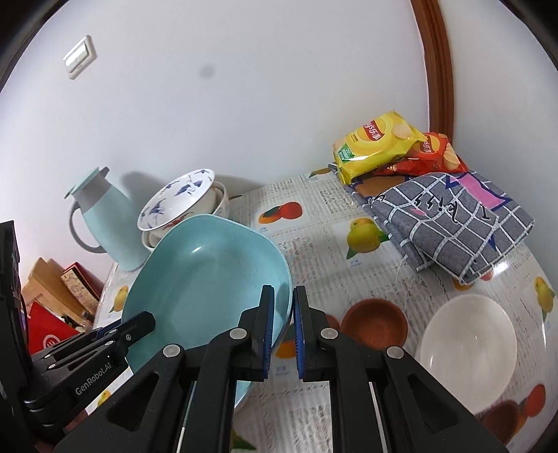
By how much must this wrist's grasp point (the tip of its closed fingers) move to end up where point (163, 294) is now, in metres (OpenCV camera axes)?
(-0.104, 0.012, 0.029)

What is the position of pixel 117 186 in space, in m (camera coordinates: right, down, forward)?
(-0.423, -0.130, 0.416)

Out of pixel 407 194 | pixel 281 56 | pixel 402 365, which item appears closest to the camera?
pixel 402 365

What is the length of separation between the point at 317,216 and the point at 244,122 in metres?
0.253

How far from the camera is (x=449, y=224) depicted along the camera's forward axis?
0.801 ft

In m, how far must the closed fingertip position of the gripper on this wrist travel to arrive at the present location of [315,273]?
0.171

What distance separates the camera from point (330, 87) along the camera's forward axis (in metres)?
0.376

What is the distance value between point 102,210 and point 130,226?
0.255 ft

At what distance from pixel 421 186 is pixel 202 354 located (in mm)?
356

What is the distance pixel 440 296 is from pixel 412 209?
130mm

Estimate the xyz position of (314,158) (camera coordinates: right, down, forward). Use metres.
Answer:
(0.072, -0.187, 0.482)

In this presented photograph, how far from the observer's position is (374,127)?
1.141 feet

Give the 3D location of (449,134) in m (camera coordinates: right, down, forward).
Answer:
(0.468, -0.292, 0.420)

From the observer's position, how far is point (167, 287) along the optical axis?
161mm

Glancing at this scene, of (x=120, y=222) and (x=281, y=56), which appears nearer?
(x=281, y=56)

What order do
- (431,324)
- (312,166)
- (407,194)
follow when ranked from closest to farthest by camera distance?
(431,324), (407,194), (312,166)

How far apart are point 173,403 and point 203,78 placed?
18.87 inches

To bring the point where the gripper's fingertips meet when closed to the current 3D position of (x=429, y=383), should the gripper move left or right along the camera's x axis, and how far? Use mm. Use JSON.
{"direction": "right", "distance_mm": 46}

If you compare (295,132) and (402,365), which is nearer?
(402,365)

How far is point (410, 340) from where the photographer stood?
0.194 m

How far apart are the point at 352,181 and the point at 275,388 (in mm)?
376

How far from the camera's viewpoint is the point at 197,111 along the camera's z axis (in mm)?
365

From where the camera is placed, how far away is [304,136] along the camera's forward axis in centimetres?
44.5

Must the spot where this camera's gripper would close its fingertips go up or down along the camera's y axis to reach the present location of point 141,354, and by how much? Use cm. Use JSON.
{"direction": "down", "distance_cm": 6.1}

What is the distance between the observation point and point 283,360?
0.221m

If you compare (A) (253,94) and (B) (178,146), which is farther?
(B) (178,146)

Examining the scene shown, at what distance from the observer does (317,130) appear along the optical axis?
44.0 cm
